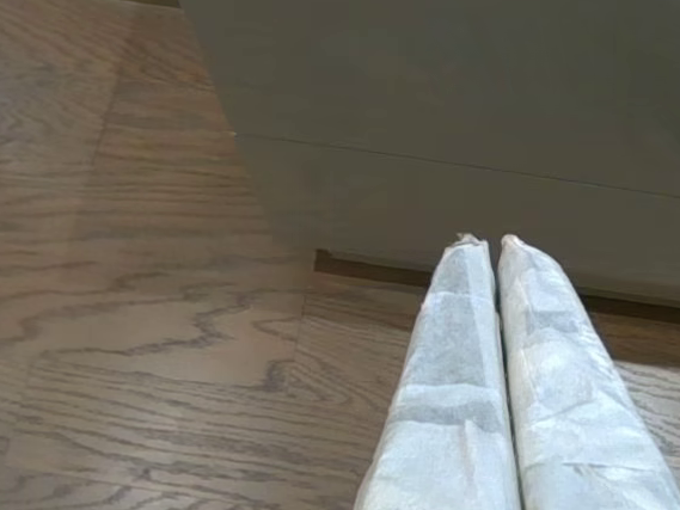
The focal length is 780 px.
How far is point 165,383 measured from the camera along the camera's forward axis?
92.3 cm

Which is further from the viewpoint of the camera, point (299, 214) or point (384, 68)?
point (299, 214)

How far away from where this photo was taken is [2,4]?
44.42 inches

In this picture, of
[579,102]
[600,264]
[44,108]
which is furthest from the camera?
[44,108]

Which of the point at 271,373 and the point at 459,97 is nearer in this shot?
the point at 459,97

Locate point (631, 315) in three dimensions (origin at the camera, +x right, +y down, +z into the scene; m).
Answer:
(0.351, 0.074, 0.908)

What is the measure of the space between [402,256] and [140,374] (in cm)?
33.6

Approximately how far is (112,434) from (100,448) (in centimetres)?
2.0

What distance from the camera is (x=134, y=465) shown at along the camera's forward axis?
0.893 m

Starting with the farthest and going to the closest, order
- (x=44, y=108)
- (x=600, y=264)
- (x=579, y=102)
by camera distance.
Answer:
(x=44, y=108) > (x=600, y=264) > (x=579, y=102)

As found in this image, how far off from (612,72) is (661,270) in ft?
1.165

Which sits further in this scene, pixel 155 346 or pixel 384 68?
pixel 155 346

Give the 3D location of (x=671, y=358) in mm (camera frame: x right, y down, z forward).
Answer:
(394, 124, 889)

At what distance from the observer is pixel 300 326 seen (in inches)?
36.81

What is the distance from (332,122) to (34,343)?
0.543 meters

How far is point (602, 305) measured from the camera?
3.007ft

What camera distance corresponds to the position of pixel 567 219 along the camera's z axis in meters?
0.678

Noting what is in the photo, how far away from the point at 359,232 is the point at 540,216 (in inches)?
8.05

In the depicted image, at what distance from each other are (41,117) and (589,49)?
809 mm

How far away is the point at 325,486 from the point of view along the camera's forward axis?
34.11 inches

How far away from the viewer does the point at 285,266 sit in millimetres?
963

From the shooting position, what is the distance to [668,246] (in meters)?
0.696

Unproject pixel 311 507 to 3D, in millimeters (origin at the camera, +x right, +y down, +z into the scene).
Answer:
(-32, 281, 860)
